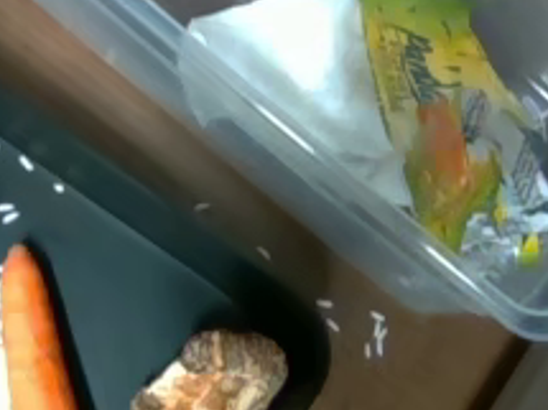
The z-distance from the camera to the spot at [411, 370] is 33.7 cm.
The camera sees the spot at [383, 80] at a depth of 32.1 cm.
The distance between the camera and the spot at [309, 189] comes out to 30.5 cm.
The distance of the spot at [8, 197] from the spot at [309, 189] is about 11.8 cm.
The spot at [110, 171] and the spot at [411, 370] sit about 14.5 cm from each other.
